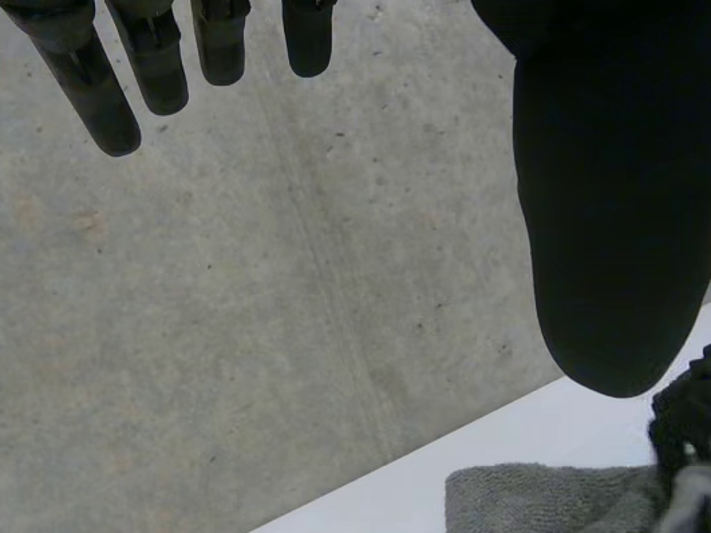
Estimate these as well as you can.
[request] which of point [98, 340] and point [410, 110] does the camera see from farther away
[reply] Point [410, 110]
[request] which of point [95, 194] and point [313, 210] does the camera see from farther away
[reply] Point [313, 210]
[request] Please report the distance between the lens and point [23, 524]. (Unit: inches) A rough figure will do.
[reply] About 21in
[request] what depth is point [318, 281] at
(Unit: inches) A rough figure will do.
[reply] About 26in
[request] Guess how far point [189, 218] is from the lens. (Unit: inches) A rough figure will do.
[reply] About 24in
